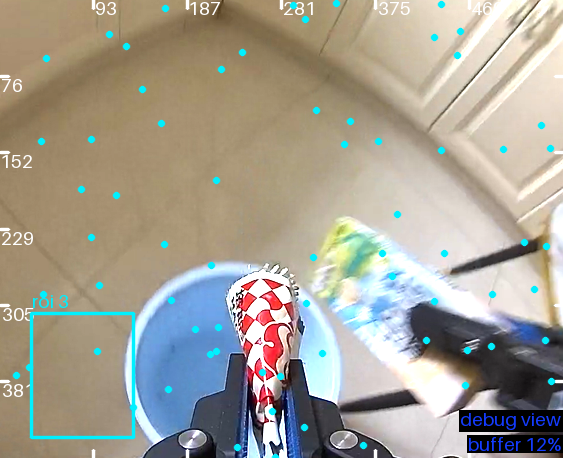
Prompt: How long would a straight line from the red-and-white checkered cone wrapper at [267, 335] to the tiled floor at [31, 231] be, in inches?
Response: 30.4 in

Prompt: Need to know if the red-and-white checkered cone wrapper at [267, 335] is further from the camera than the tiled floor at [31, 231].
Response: no

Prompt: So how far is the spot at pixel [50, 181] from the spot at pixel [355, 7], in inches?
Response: 40.4 in

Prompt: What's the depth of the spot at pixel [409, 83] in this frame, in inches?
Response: 44.6 in

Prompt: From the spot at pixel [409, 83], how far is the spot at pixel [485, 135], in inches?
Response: 12.0 in

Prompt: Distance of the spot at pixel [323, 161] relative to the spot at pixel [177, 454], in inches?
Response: 40.0 in

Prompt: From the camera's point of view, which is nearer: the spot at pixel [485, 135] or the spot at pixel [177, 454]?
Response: the spot at pixel [177, 454]

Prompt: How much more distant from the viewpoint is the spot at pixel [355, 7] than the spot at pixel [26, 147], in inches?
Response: 11.2 in

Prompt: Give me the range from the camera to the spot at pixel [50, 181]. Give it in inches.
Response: 29.1 in

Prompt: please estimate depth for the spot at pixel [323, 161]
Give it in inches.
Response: 41.0 in

